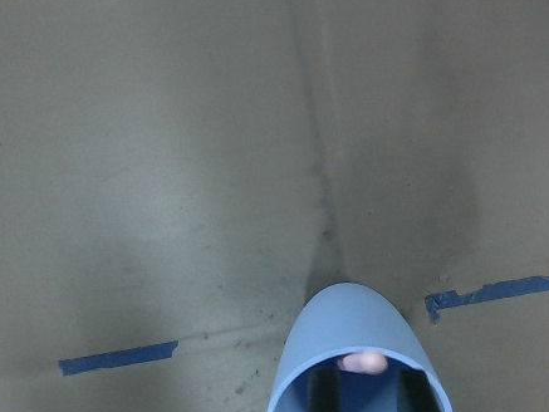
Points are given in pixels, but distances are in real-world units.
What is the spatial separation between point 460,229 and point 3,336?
277 mm

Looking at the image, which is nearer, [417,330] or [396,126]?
[396,126]

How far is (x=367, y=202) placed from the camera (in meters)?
0.322

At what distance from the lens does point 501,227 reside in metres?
0.318

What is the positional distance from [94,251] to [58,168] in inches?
2.01

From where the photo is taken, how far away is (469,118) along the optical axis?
0.305m

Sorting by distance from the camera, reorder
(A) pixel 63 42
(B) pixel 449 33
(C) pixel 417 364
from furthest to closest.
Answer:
(A) pixel 63 42 → (B) pixel 449 33 → (C) pixel 417 364

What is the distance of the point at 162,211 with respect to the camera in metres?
0.335

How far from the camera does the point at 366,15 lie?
29.7 cm

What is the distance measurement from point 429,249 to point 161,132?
16.3cm

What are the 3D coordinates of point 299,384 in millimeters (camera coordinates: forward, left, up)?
(274, -12, -84)

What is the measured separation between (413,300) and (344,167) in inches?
3.50

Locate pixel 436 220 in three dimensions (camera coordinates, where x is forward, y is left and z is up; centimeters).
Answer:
(32.1, -9.1, -0.8)

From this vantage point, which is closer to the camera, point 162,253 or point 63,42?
point 63,42

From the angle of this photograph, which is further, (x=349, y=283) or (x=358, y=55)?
(x=349, y=283)

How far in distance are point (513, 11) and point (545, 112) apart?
56mm

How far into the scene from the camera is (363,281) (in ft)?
1.096

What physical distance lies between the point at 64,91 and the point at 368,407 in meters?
0.234

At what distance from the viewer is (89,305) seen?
354 millimetres

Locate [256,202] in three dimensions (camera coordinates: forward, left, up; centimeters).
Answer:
(32.9, 1.0, 0.2)

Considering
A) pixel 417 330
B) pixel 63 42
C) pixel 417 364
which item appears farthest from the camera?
pixel 417 330

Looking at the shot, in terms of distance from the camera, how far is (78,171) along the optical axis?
0.334 m

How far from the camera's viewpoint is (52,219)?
13.49 inches
